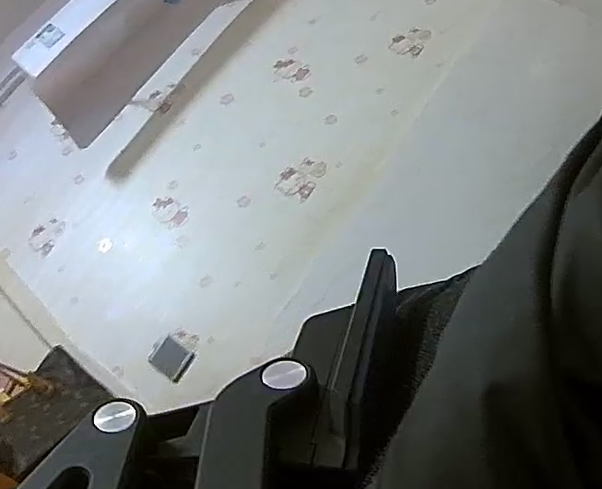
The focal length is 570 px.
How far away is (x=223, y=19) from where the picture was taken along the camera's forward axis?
1.706 meters

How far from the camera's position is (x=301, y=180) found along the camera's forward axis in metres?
1.415

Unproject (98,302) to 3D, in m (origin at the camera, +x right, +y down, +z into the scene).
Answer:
(-0.522, 0.163, 1.389)

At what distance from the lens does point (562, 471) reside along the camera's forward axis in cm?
5.7

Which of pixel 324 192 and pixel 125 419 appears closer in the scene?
pixel 125 419

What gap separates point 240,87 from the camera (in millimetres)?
1574

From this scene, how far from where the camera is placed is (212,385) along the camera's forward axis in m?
1.258

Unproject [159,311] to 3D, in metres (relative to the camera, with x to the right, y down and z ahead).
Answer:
(-0.345, 0.170, 1.349)

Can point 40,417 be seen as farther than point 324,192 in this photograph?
No

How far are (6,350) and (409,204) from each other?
1.142 m

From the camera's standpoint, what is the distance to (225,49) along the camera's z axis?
1652 mm

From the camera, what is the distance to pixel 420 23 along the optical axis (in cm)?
155.2

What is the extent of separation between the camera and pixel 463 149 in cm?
135.3

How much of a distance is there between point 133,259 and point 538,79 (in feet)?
3.864

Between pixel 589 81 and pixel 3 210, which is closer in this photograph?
pixel 589 81

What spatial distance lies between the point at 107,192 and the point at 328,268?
66.3 centimetres

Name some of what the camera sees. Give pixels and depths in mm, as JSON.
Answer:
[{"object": "wall air conditioner", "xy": [145, 14], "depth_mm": 1484}]

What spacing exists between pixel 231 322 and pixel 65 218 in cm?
58.7
